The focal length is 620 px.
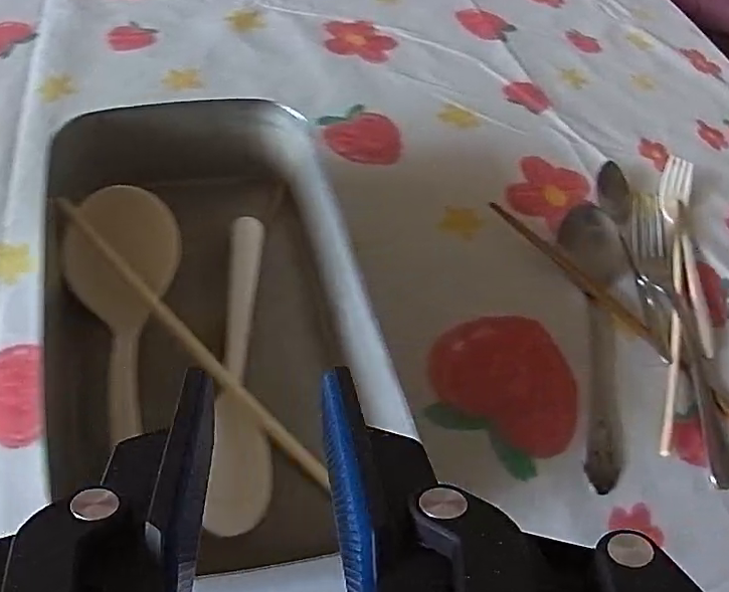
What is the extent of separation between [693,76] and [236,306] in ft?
1.67

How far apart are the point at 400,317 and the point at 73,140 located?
17.6 centimetres

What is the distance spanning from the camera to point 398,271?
0.31 metres

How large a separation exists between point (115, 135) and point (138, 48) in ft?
0.47

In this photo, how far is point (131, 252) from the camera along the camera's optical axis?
0.26 meters

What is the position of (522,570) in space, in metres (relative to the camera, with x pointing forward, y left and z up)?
(0.071, -0.021, -0.034)

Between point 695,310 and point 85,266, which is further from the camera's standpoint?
point 695,310

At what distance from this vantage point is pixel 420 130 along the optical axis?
0.38 m

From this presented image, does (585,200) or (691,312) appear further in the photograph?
(585,200)

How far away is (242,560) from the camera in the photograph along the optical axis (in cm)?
22.1

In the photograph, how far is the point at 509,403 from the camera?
0.28 m

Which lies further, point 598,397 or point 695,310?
point 695,310

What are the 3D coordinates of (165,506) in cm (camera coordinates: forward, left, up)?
(8.0, 2.7, -3.0)

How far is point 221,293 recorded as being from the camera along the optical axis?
0.28 metres

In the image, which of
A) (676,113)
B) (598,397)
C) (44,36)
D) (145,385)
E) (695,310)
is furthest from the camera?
(676,113)

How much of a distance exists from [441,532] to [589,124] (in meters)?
0.41

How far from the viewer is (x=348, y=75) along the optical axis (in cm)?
39.9

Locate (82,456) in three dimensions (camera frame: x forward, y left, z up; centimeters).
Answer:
(22.1, 10.9, -6.6)

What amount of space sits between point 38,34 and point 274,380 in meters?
0.31

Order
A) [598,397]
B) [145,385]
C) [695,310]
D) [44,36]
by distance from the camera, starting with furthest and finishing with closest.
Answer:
1. [44,36]
2. [695,310]
3. [598,397]
4. [145,385]

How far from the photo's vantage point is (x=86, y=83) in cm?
34.7

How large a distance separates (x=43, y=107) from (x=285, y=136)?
0.537 ft

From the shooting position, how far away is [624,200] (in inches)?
14.69
